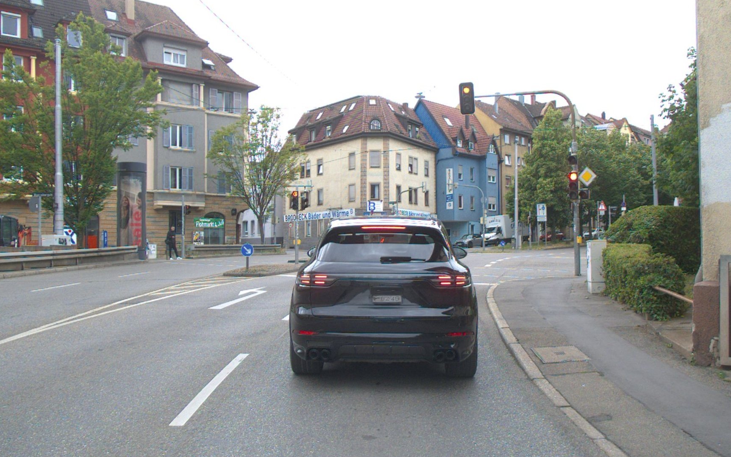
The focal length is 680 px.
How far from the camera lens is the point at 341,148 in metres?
73.2

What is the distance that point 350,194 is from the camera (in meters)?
71.9

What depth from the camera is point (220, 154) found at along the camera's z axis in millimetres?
58266

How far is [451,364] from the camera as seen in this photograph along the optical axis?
6826 mm

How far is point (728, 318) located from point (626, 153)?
223ft

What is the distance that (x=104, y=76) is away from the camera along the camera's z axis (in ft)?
98.8

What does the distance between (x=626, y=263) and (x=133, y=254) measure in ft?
89.6

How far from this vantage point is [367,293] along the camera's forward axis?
21.6ft

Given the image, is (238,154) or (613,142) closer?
(238,154)

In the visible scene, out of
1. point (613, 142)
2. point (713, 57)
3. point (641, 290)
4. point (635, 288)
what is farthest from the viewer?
point (613, 142)

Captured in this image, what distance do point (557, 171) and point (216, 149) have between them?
32.2 meters

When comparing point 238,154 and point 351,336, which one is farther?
point 238,154

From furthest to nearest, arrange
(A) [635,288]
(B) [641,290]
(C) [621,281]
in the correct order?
(C) [621,281] > (A) [635,288] > (B) [641,290]

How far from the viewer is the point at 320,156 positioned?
76334mm

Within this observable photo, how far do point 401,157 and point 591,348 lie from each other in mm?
65426

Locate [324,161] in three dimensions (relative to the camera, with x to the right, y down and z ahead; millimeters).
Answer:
(-4555, -7064, 75766)

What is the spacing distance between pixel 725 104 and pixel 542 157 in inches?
2360

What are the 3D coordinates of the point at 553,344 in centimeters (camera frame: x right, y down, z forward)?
(237, 139, 860)

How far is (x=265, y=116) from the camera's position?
5099 cm

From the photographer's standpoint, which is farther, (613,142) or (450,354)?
(613,142)

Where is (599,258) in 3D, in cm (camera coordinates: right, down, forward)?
(479, 59, 1391)

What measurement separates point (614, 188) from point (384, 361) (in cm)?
6781

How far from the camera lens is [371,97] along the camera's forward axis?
74.8m
